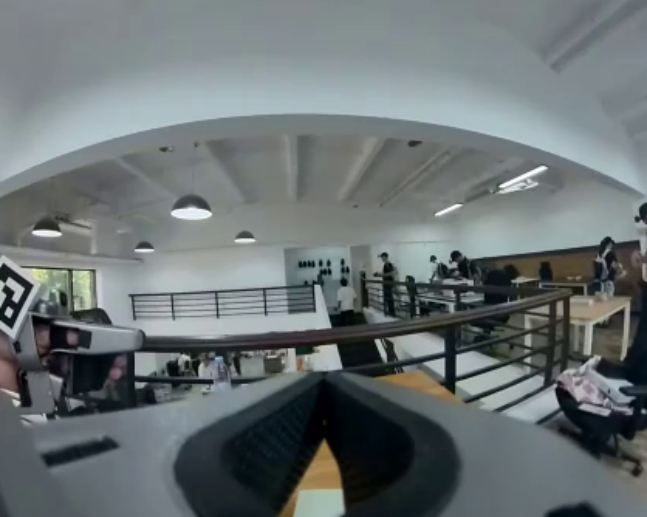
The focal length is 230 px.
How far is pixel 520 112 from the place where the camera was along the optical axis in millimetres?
1417

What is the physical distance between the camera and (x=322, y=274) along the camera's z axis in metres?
7.193

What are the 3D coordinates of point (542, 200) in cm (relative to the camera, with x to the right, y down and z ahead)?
(501.4, -134.4, 409.6)

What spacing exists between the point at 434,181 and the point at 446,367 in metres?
5.218

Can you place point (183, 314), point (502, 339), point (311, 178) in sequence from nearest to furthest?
point (502, 339), point (311, 178), point (183, 314)

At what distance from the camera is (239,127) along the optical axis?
121.7 cm

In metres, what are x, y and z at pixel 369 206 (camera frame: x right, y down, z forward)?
(1.414, -1.618, 7.092)

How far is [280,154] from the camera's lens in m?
4.438

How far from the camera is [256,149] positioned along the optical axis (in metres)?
4.153

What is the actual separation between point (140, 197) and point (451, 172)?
7421 millimetres

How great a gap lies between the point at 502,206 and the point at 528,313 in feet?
15.291

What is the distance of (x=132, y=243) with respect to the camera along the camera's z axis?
5897 mm

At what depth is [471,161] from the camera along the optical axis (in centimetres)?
421.5

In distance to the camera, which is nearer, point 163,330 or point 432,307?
point 432,307

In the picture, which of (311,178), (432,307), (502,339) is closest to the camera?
(502,339)

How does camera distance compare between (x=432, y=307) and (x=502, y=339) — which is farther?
(x=432, y=307)

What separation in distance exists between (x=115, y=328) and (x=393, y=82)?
175.5cm

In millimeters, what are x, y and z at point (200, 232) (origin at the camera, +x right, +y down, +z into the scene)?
(-3583, -746, 6360)

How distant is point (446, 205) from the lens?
6.371 metres

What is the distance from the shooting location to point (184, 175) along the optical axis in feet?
14.492

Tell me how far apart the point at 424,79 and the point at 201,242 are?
6.650 metres

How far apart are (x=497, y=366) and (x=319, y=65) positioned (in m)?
2.270

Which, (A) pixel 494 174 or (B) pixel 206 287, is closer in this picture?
(A) pixel 494 174
